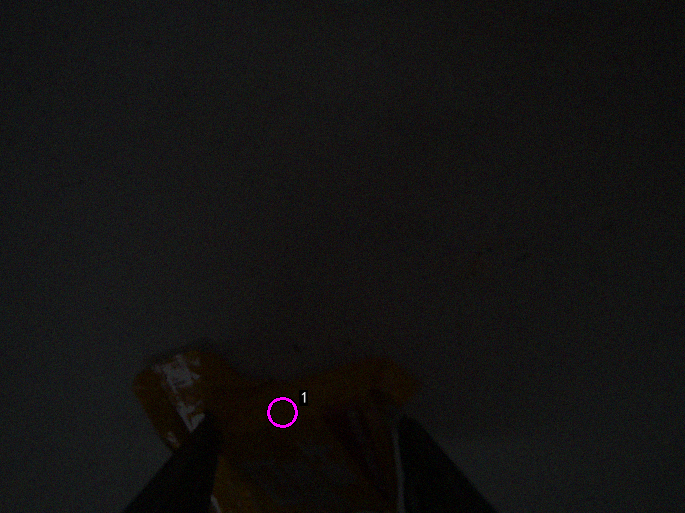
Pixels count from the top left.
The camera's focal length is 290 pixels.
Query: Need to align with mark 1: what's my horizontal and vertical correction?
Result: left by 0.6 cm and up by 2.2 cm
